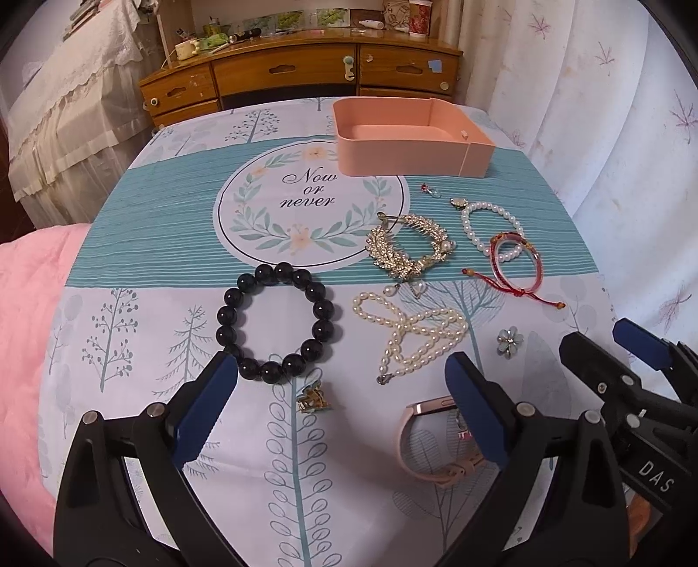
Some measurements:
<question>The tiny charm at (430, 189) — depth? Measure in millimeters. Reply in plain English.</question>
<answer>The distance from the camera to the tiny charm at (430, 189) is 265 mm.</answer>
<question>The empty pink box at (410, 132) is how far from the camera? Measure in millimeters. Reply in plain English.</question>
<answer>The camera is separated from the empty pink box at (410, 132) by 330 mm.</answer>
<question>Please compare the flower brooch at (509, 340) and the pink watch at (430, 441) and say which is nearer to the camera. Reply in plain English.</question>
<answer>Looking at the flower brooch at (509, 340) and the pink watch at (430, 441), the camera sits closer to the pink watch.</answer>
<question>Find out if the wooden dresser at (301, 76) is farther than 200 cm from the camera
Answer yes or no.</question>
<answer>no</answer>
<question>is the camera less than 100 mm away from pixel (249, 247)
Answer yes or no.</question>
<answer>no</answer>
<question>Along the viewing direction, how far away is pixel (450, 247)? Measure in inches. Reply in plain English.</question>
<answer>The depth of pixel (450, 247) is 8.1 in.</answer>
